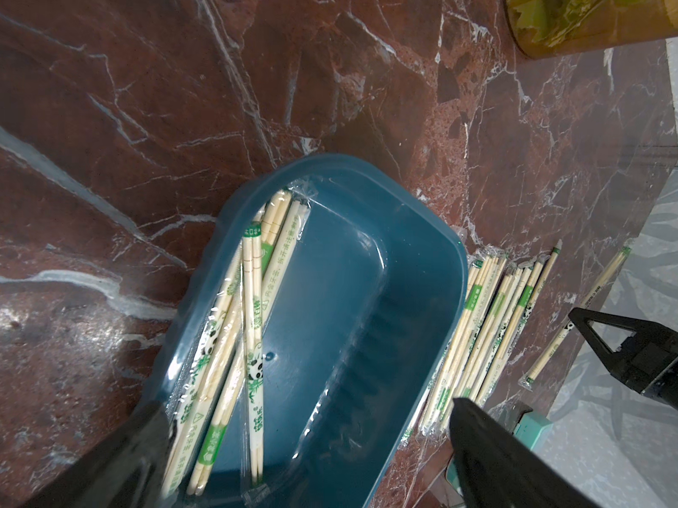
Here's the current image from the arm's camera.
**Question:** find the forward offset of the storage box located at (343, 308) from the fingertips along the tool axis
Use a full sentence.
**Answer:** The approach-axis offset between the TCP and the storage box located at (343, 308) is 11.5 cm.

**Question:** Which way is the storage box located at (343, 308), left or right of the gripper jaws? Use a full sentence.
**Answer:** In the photo, the storage box located at (343, 308) is found to the right of the gripper.

